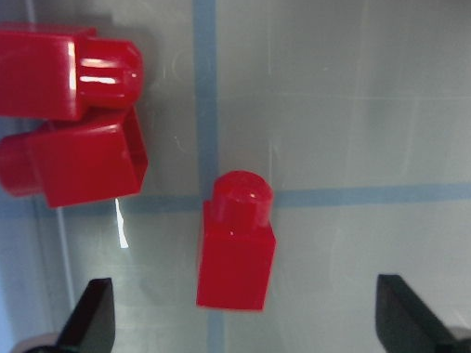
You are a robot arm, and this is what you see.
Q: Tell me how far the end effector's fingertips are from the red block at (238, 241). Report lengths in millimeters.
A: 22mm
